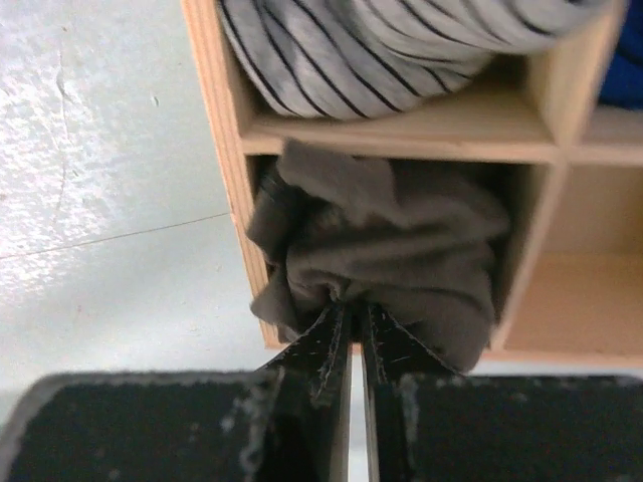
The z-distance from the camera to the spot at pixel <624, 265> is 164 mm.
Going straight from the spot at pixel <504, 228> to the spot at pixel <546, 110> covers 31 mm.
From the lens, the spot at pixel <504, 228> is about 113 mm away.
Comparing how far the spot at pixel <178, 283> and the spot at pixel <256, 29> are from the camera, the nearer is the spot at pixel <256, 29>.
